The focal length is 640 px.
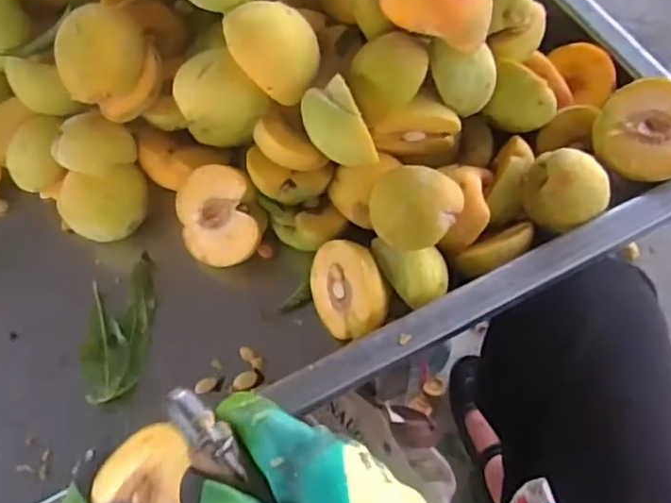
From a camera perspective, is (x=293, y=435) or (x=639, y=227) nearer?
(x=293, y=435)

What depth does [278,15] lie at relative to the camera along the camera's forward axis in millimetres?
386

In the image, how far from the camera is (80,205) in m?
0.445

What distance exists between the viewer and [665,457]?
1.404 feet

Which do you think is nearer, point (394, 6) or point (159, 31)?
point (394, 6)

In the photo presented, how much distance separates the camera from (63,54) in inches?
16.16

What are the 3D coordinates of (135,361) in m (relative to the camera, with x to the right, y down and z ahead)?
(-0.140, 0.076, 0.444)

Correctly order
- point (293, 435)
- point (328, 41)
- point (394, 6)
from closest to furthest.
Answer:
point (293, 435)
point (394, 6)
point (328, 41)

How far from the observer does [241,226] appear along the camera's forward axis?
44.2 centimetres

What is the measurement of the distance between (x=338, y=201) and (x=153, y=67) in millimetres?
155

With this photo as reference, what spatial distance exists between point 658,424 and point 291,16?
1.167ft

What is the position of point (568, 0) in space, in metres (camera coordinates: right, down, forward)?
(0.181, -0.196, 0.496)

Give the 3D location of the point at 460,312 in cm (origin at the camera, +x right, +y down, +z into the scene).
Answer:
(7.5, 3.7, 38.9)

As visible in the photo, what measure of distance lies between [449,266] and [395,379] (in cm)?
24.4

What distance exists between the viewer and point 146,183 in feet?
1.555

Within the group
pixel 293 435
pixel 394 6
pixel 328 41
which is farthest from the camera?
pixel 328 41

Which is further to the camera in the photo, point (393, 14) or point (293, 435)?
point (393, 14)

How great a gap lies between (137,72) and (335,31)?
0.138 metres

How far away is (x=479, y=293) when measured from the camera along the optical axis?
0.393 m

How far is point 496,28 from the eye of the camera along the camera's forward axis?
0.428 meters

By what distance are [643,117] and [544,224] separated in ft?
0.338

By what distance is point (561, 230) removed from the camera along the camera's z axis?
414 mm

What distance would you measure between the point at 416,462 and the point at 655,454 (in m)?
0.237
